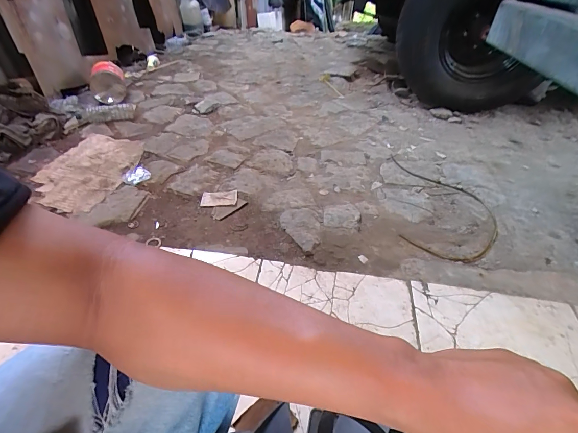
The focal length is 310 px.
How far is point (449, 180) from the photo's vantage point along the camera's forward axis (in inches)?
42.53

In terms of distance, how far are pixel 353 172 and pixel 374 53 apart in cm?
104.0

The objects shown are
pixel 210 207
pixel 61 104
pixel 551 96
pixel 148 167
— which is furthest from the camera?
pixel 551 96

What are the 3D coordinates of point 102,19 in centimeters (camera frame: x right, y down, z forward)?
(-88.6, -93.7, 148.8)

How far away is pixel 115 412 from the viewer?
0.23 meters

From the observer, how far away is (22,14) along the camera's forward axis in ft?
3.75

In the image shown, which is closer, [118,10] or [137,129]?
[137,129]

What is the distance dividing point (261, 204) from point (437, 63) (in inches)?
32.90

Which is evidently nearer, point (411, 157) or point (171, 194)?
point (171, 194)

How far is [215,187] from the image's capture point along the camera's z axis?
1.06 meters

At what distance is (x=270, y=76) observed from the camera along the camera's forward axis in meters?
1.54

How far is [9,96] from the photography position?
107.7 cm

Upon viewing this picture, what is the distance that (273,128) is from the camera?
1.30 metres

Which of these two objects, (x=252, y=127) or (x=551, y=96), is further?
(x=551, y=96)

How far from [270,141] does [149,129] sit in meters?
0.48

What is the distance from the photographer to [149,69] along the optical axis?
5.363 feet

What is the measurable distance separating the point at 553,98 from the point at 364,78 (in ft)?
2.78

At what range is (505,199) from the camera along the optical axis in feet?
3.27

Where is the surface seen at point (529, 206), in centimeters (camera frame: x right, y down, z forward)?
(74.4, -3.2, 96.8)

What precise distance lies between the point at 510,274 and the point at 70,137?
4.861 feet

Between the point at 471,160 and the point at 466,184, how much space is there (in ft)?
0.50

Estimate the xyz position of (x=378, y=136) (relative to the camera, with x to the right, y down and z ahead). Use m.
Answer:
(0.364, -0.329, 1.278)

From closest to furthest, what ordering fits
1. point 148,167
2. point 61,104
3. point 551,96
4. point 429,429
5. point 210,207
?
point 429,429 → point 210,207 → point 148,167 → point 61,104 → point 551,96
